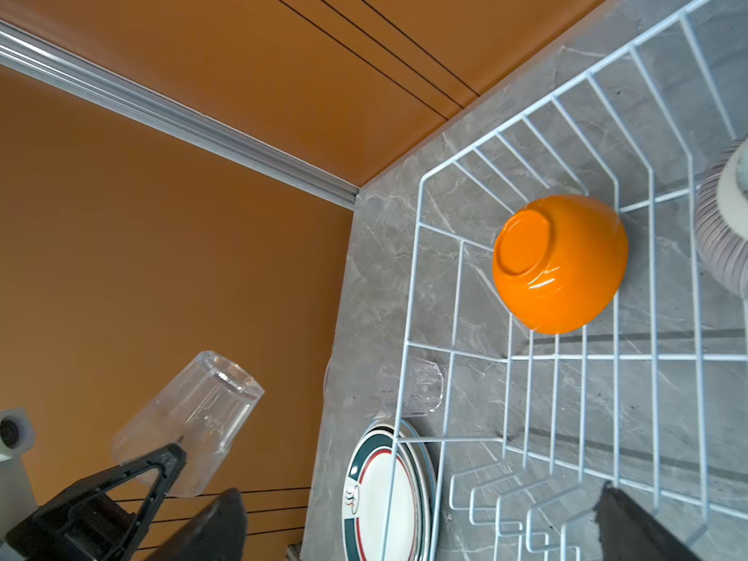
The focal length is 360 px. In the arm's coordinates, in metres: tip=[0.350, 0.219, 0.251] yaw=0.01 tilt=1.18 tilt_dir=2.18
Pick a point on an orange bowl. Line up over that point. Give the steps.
Orange bowl: pixel (561, 243)
Going straight down, the gripper lands at: (708, 481)
Error right in the picture ~ -0.030 m
Error up in the picture ~ 0.150 m
Picture right, in the arm's axes = (cos(yaw), sin(yaw)) = (cos(0.01), sin(0.01)) = (1.000, 0.010)
Picture up, in the arm's axes = (-sin(yaw), cos(yaw)) = (-0.010, 1.000)
Move = error right * picture right + error up * picture up = -0.030 * (1.000, 0.010) + 0.150 * (-0.010, 1.000) = (-0.032, 0.150) m
New position = tip + move = (0.350, 0.219) + (-0.032, 0.150) = (0.318, 0.369) m
Distance to move = sqrt((-0.032)**2 + 0.150**2) = 0.153 m
Lined up to begin with (within 0.02 m)? 0.153 >= 0.02, so no
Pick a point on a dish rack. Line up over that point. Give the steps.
Dish rack: pixel (529, 517)
Going straight down, the gripper lands at: (708, 481)
Error right in the picture ~ -0.096 m
Error up in the picture ~ -0.022 m
Picture right, in the arm's axes = (cos(yaw), sin(yaw)) = (cos(0.01), sin(0.01)) = (1.000, 0.010)
Picture up, in the arm's axes = (-sin(yaw), cos(yaw)) = (-0.010, 1.000)
Move = error right * picture right + error up * picture up = -0.096 * (1.000, 0.010) + (-0.022) * (-0.010, 1.000) = (-0.096, -0.023) m
New position = tip + move = (0.350, 0.219) + (-0.096, -0.023) = (0.254, 0.196) m
Distance to move = sqrt((-0.096)**2 + (-0.023)**2) = 0.099 m
Lined up to begin with (within 0.02 m)? 0.099 >= 0.02, so no
